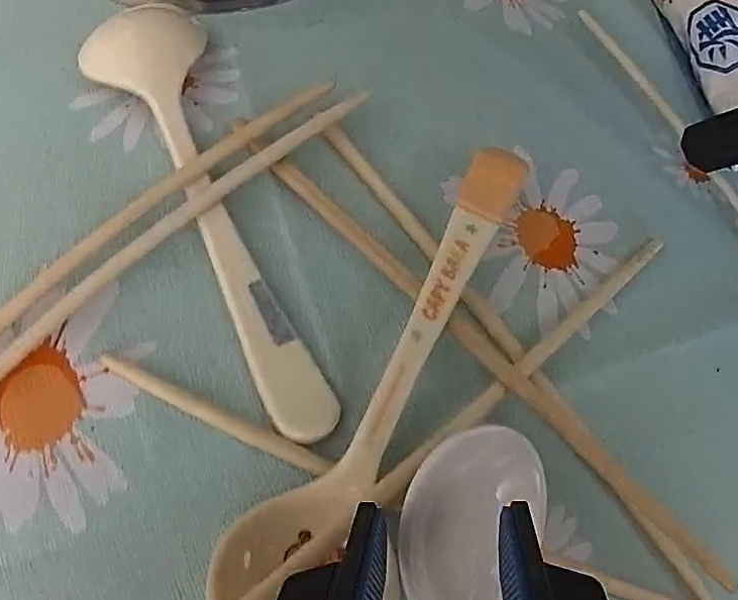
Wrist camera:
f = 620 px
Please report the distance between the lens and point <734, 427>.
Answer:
Its depth is about 7.1 in.
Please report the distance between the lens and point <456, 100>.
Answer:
Its depth is about 8.1 in.
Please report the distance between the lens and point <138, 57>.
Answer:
Its depth is about 6.7 in.
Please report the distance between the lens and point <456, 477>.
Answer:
Its depth is about 5.1 in.
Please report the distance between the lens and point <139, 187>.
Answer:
Its depth is about 6.5 in.
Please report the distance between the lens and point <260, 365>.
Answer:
Its depth is about 5.9 in.
